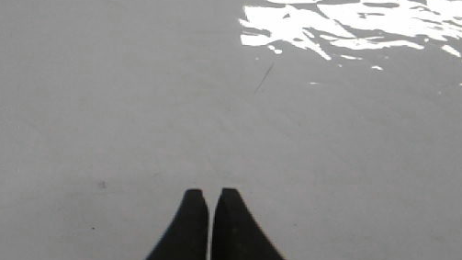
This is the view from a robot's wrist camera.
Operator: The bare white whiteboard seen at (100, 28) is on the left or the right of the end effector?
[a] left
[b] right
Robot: [a]
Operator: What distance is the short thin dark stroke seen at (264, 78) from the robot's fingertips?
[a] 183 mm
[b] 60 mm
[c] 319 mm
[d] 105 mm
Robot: [d]
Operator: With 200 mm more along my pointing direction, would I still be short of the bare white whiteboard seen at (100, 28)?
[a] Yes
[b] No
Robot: [b]
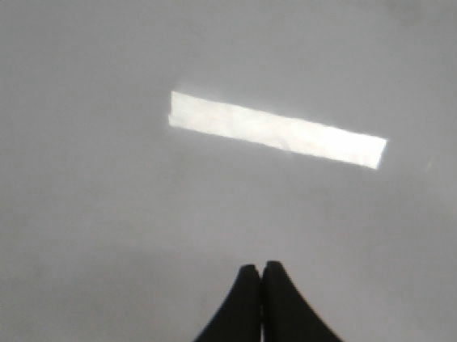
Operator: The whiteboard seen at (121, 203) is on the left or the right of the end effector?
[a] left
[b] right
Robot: [a]
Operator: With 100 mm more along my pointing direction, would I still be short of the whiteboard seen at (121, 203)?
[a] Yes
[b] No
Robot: [b]
